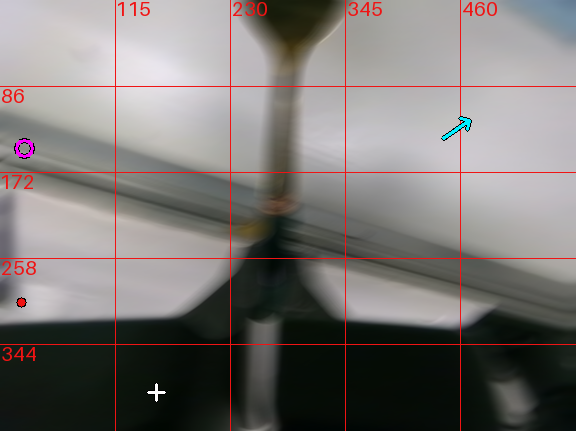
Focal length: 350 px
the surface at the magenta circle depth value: 8 in
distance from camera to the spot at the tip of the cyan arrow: 9 in
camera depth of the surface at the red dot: 11 in
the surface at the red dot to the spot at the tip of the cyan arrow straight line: 14 in
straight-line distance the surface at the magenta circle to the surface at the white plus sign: 9 in
